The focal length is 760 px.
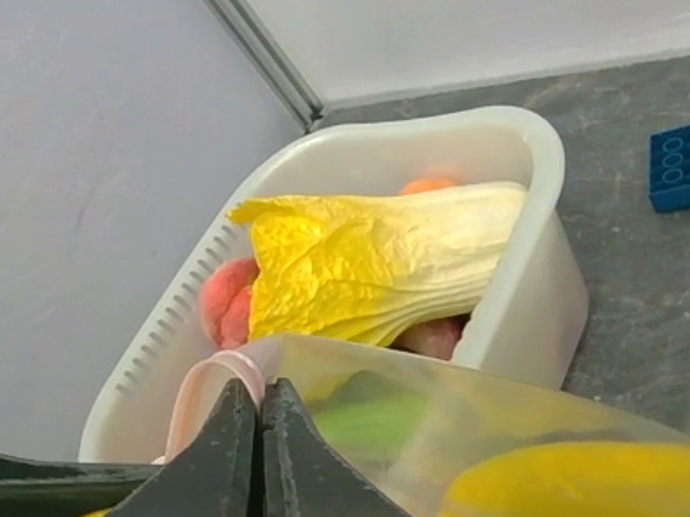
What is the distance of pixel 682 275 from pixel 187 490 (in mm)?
500

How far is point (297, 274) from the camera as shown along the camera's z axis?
16.93 inches

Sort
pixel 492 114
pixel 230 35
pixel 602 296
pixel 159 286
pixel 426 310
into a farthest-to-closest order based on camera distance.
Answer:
pixel 230 35 → pixel 159 286 → pixel 602 296 → pixel 492 114 → pixel 426 310

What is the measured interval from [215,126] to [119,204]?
0.164 m

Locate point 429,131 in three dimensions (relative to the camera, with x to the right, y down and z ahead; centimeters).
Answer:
(5.8, -8.9, 54.8)

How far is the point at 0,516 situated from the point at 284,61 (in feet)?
2.836

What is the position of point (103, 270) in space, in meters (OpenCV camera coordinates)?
(-0.269, 0.014, 0.818)

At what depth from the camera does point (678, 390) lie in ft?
1.554

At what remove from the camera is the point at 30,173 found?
753mm

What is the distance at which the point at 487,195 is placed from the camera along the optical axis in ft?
1.553

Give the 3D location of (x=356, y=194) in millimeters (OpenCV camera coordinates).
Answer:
(8, -52, 626)

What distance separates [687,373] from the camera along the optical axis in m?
0.477

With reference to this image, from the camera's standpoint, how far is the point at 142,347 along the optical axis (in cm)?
55.1

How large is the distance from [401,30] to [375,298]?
479 millimetres

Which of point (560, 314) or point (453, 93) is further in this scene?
point (453, 93)

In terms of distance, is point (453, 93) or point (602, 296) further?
point (453, 93)

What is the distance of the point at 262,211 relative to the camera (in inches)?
17.64

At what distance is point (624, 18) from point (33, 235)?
599 mm

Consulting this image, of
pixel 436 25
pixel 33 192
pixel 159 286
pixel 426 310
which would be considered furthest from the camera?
pixel 159 286

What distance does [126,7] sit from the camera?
0.824 metres

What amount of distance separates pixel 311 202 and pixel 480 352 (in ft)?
0.455

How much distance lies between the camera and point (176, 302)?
57.0 centimetres

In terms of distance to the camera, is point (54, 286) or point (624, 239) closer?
point (624, 239)
